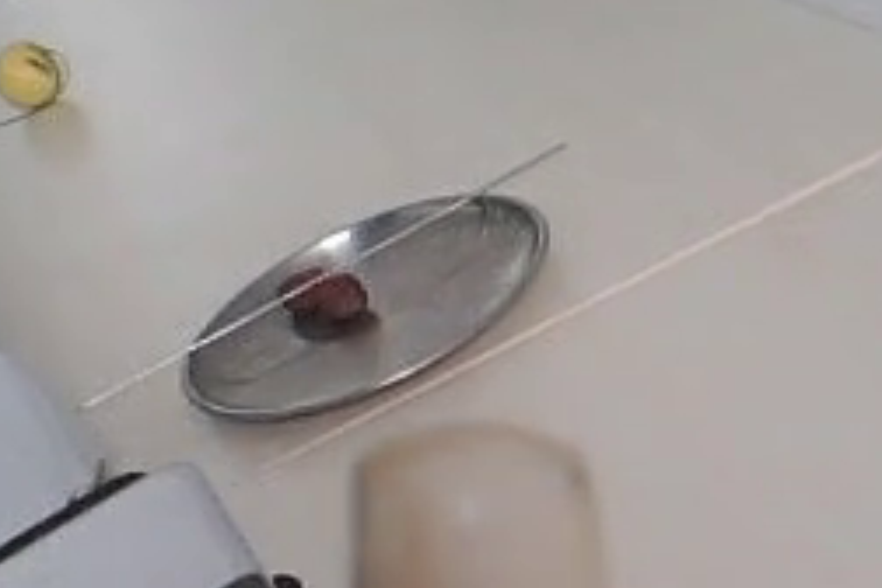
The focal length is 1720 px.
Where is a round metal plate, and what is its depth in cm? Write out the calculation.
Pixel: (453, 264)
Edge pixels: (185, 390), (548, 225)
Apparent size = √((548 - 185)² + (390 - 225)²) = 399 px
Real size ≈ 20.2 cm
Depth = focal length × real size / apparent size = 1720 × 20.2 / 399 = 87.1 cm
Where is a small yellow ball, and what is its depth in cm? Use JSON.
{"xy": [26, 71], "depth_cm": 149.0}
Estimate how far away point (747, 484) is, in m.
0.634
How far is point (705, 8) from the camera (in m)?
1.032
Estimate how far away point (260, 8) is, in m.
1.455
